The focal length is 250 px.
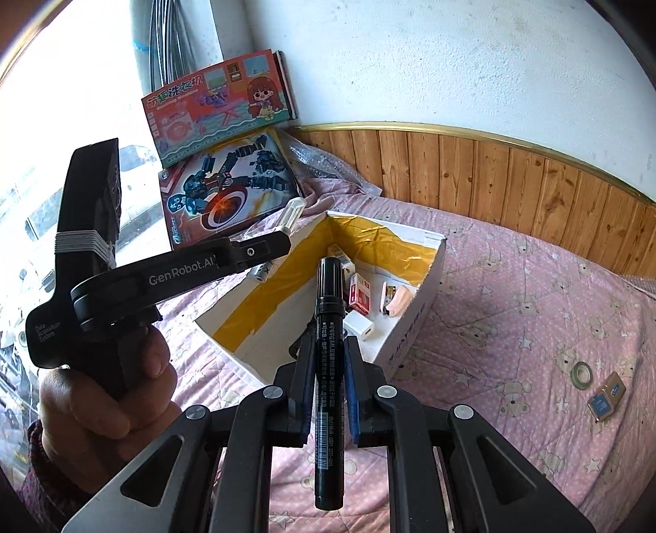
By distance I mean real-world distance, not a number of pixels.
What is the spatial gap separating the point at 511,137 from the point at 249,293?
2.073 ft

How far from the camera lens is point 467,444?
5.1cm

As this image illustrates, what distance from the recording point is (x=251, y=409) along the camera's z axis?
0.069 metres

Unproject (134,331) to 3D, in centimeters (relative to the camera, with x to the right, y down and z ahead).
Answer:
(-10.7, 2.9, 10.7)

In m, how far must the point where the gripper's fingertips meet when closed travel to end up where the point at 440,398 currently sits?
0.242

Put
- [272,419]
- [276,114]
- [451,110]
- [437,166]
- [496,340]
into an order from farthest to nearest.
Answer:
[276,114], [437,166], [451,110], [496,340], [272,419]

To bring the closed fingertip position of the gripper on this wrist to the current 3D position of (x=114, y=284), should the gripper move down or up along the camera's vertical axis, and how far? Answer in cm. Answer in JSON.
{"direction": "up", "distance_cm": 3.4}

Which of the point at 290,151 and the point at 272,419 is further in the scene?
the point at 290,151

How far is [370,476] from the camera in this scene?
222 mm

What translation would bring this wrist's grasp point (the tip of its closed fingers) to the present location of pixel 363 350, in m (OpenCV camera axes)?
(0.052, 0.070, 0.232)

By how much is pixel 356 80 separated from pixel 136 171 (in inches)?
170.20

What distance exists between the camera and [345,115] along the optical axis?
2.132ft

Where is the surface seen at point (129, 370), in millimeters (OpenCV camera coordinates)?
(-109, 50, 100)

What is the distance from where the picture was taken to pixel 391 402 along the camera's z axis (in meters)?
0.074

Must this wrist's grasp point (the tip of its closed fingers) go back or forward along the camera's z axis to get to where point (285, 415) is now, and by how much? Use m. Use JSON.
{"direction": "back", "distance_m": 0.057}

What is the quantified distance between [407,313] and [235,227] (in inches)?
23.22

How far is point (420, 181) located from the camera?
631 millimetres

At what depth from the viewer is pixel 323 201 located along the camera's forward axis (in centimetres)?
72.5

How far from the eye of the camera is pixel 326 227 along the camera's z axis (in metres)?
0.467

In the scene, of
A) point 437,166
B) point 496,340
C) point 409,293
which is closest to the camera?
point 496,340

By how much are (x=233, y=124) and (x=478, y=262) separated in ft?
2.699

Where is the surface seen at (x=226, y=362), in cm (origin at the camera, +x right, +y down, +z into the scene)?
(-16.9, 14.0, 38.1)

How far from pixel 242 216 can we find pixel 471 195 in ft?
2.095

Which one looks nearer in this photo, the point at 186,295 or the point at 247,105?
the point at 186,295

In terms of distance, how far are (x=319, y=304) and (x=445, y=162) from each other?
0.602 m

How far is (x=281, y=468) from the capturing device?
0.243 metres
